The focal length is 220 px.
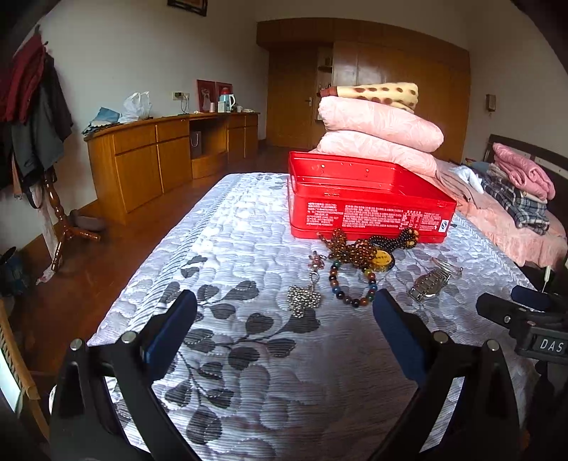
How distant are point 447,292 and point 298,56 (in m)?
4.422

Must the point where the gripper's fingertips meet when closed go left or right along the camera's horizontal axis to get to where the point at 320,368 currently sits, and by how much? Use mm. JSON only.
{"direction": "right", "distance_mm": 23}

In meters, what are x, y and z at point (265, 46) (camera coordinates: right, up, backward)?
(-0.385, 3.433, -2.922)

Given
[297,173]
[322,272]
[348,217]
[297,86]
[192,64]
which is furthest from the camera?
[297,86]

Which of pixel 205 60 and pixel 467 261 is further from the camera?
pixel 205 60

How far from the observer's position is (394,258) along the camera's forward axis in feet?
0.792

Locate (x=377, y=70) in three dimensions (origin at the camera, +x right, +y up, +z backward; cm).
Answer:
(141.5, 252.3, -246.5)

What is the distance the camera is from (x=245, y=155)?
2.680 meters

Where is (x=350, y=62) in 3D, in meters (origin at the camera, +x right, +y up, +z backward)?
(1.018, 2.665, -2.537)

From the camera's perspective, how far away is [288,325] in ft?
0.518

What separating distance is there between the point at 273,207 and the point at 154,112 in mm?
2098

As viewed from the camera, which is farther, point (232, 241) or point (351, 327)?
point (232, 241)

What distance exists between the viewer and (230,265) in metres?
0.216

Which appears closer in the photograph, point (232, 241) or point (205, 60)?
point (232, 241)

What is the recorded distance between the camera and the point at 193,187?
1.804 m

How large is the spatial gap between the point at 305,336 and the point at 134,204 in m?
1.589

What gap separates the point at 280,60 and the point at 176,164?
3285 millimetres

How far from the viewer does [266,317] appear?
16.3cm

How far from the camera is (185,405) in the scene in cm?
9.1

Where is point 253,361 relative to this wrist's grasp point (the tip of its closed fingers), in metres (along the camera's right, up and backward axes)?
(-0.022, -0.052, 0.002)

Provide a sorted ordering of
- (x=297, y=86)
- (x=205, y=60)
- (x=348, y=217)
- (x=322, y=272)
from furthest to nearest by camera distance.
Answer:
(x=297, y=86) > (x=205, y=60) > (x=348, y=217) > (x=322, y=272)

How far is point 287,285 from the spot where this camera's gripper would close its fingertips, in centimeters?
6.7

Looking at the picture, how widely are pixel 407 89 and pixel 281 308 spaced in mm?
1196

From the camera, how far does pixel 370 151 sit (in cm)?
95.8

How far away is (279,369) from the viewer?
12.4cm

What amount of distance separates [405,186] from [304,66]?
159.08 inches

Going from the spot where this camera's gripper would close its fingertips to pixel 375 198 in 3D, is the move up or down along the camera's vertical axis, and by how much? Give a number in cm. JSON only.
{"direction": "up", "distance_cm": 7.5}
